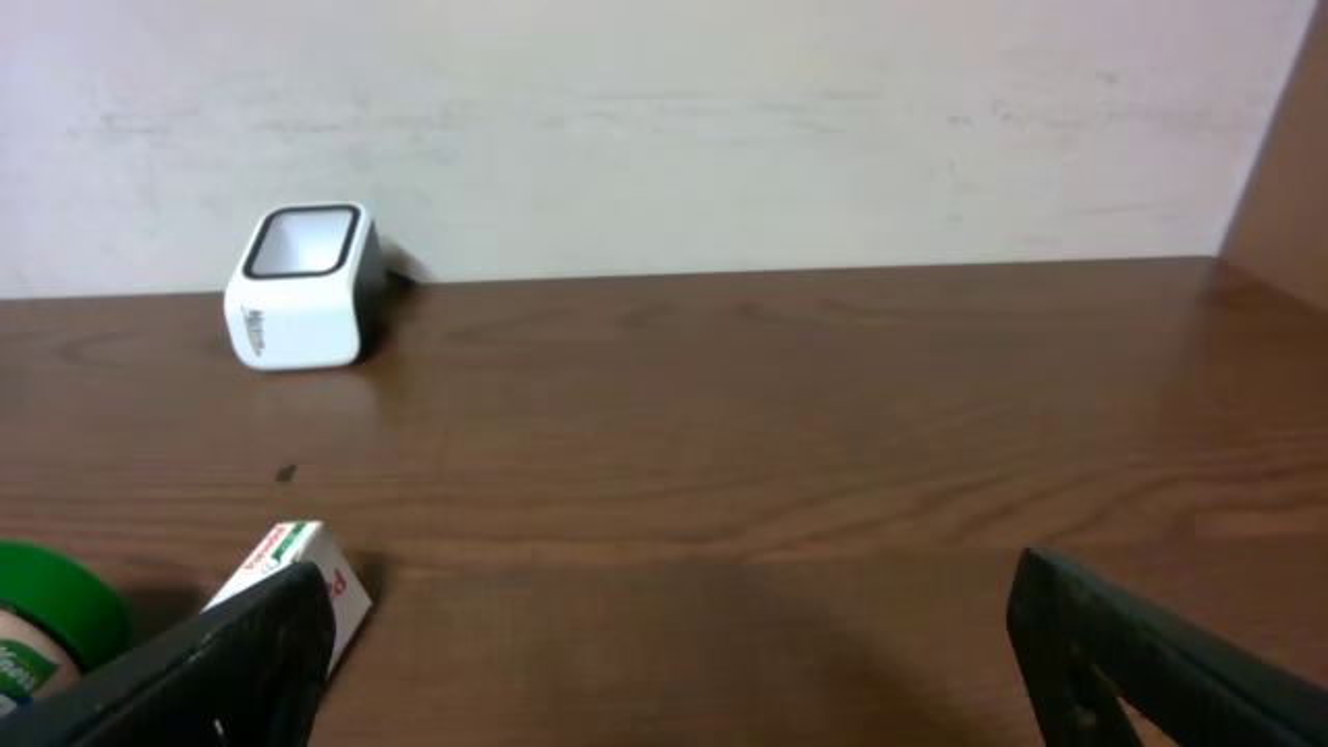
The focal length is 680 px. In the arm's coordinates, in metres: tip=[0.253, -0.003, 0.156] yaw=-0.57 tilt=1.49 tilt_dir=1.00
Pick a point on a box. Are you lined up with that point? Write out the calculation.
Box: at (297, 540)
Spot straight below the gripper: below the image
Offset right in the image ≈ -0.147 m
Offset up in the image ≈ 0.131 m
Image right, in the arm's axes = (cos(yaw), sin(yaw)) = (cos(-0.57), sin(-0.57)) = (0.842, -0.540)
Image up, in the arm's axes = (-sin(yaw), cos(yaw)) = (0.540, 0.842)
Move = offset right × image right + offset up × image up = -0.147 × (0.842, -0.540) + 0.131 × (0.540, 0.842) = (-0.053, 0.190) m
Goal = tip + move = (0.253, -0.003) + (-0.053, 0.190) = (0.200, 0.187) m
Distance to move = √((-0.053)² + 0.190²) = 0.197 m
Lined up (within 0.02 m)? 0.197 ≥ 0.02, so no
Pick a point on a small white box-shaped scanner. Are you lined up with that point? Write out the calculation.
Small white box-shaped scanner: at (306, 287)
Spot straight below the gripper: below the image
Offset right in the image ≈ -0.247 m
Offset up in the image ≈ 0.361 m
Image right, in the arm's axes = (cos(yaw), sin(yaw)) = (cos(-0.57), sin(-0.57)) = (0.842, -0.540)
Image up, in the arm's axes = (-sin(yaw), cos(yaw)) = (0.540, 0.842)
Move = offset right × image right + offset up × image up = -0.247 × (0.842, -0.540) + 0.361 × (0.540, 0.842) = (-0.013, 0.437) m
Goal = tip + move = (0.253, -0.003) + (-0.013, 0.437) = (0.240, 0.434) m
Distance to move = √((-0.013)² + 0.437²) = 0.437 m
Lined up (within 0.02 m)? 0.437 ≥ 0.02, so no
